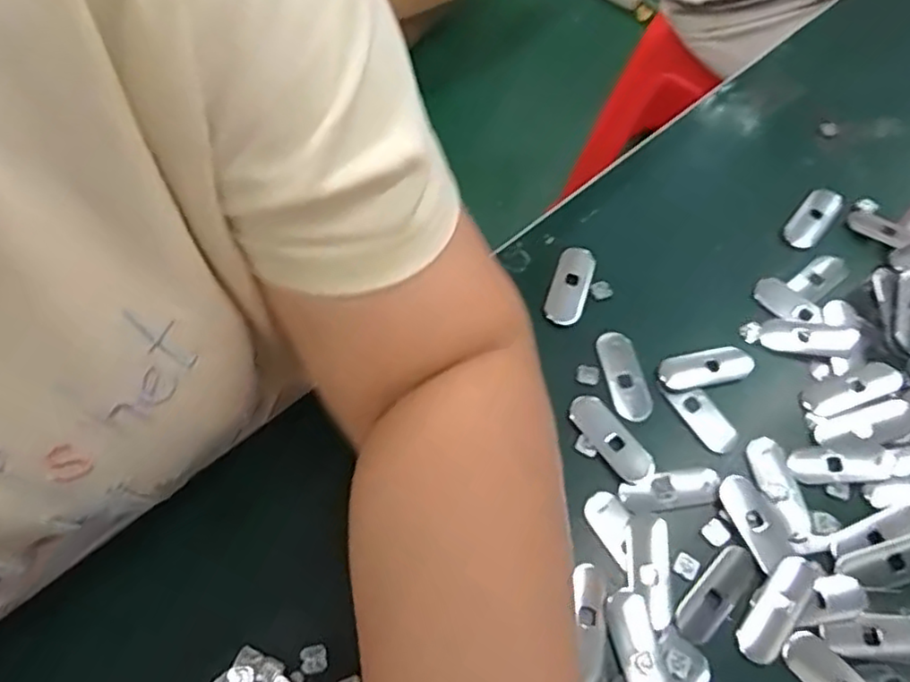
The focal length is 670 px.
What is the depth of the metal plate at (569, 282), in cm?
37.6
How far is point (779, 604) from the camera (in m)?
0.296
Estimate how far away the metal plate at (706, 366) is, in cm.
35.5
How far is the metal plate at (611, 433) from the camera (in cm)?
33.3
